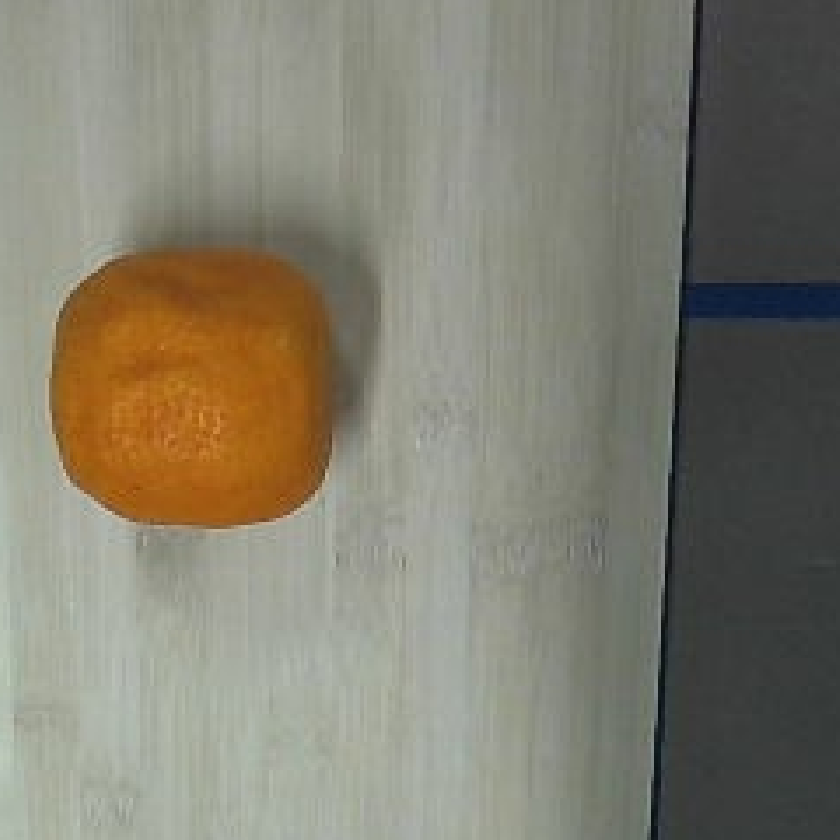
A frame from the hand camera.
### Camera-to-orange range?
38.8 centimetres

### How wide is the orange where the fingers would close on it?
6.9 centimetres

